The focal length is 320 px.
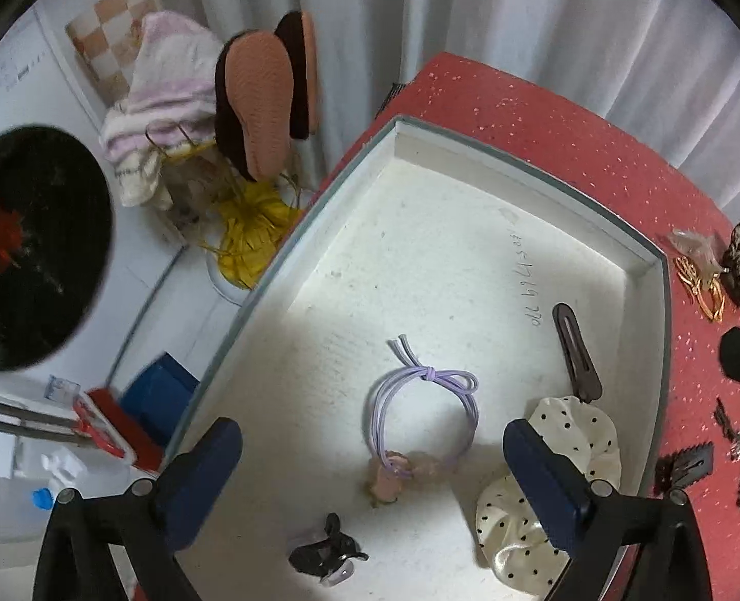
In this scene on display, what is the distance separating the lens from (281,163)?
16.38 inches

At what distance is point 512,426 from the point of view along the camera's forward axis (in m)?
0.095

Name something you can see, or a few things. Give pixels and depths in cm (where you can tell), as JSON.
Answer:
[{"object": "flat brown clip", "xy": [576, 359], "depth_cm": 13.6}, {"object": "soft dotted scrunchie", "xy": [515, 526], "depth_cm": 9.1}, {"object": "white box", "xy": [663, 308]}, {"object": "thin purple hair tie", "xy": [423, 400]}]

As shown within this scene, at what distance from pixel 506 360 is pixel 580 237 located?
4.26 inches

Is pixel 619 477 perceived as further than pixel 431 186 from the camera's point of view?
No

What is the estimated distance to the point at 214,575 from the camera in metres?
0.091

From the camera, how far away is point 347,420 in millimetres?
127

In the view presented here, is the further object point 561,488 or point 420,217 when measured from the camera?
point 420,217

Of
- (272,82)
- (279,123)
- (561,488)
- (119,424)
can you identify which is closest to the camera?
(561,488)

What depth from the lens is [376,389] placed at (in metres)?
0.134

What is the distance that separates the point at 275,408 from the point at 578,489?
12.1cm

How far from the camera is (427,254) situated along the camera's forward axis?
16.4 centimetres

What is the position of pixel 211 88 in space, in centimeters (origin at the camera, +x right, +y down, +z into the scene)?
(-23.2, -32.4, 34.6)

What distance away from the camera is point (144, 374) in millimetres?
638

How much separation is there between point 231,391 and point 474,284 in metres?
0.129

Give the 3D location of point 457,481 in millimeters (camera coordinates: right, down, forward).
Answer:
(38, 77, 115)

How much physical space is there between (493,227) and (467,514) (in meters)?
0.153

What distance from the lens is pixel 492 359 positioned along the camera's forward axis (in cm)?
13.9
